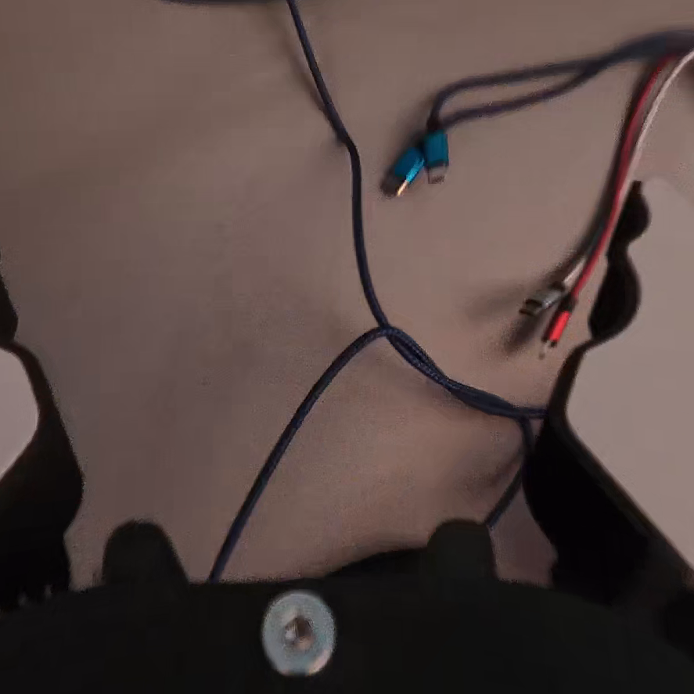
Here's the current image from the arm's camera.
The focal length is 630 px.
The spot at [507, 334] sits 27.3 cm from the camera.
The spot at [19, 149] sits 23.8 cm from the camera.
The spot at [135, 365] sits 24.8 cm from the camera.
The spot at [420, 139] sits 26.2 cm from the camera.
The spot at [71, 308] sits 24.3 cm from the camera.
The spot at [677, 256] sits 10.0 cm from the camera.
